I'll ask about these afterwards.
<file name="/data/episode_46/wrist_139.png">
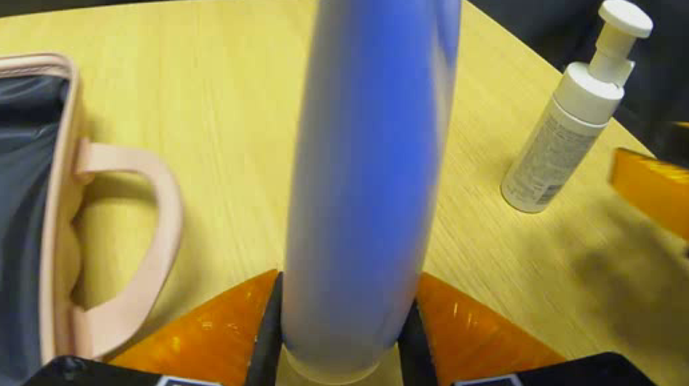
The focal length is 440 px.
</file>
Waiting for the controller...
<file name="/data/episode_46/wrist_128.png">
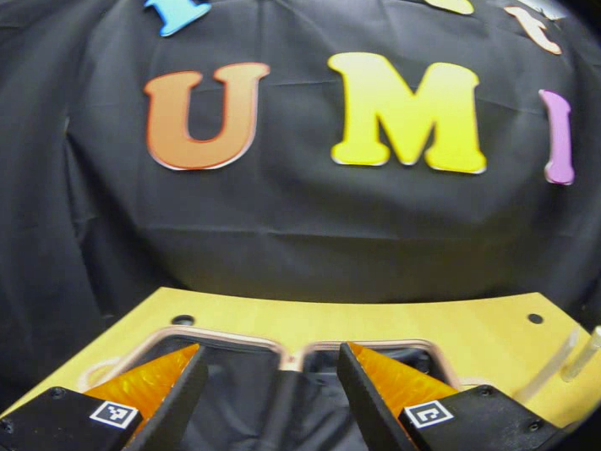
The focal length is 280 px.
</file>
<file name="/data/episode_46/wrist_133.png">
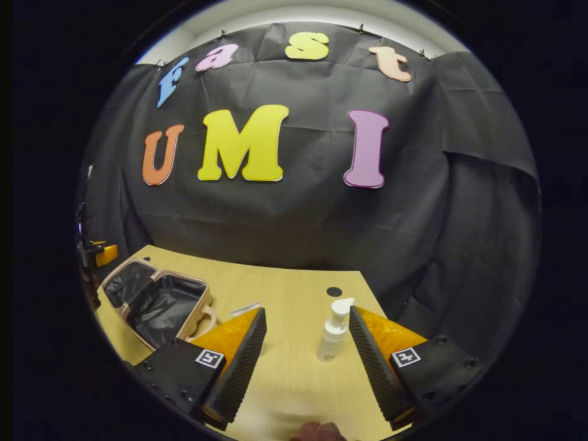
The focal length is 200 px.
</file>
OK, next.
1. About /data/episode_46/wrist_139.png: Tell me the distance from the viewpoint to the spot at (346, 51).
0.073 metres
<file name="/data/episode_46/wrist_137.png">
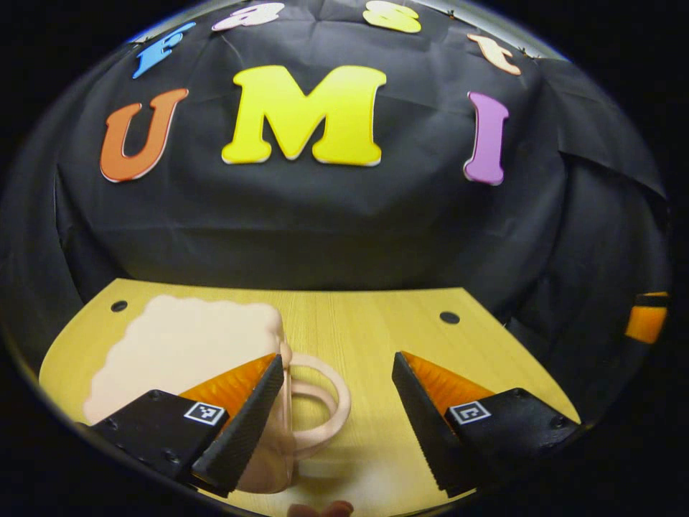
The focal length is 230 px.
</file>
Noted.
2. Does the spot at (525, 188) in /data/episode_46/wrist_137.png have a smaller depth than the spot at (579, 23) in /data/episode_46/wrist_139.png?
yes
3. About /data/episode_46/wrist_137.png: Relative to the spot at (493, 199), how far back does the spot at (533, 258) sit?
0.109 metres
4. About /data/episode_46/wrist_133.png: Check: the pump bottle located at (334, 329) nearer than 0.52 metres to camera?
yes
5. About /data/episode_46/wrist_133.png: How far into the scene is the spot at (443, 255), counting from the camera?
0.721 metres
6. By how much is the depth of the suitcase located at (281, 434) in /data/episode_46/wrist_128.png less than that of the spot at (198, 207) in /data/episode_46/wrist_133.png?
0.574 metres
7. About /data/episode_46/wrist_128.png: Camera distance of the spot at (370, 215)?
0.526 metres
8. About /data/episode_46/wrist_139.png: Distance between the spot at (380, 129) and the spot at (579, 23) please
0.803 metres
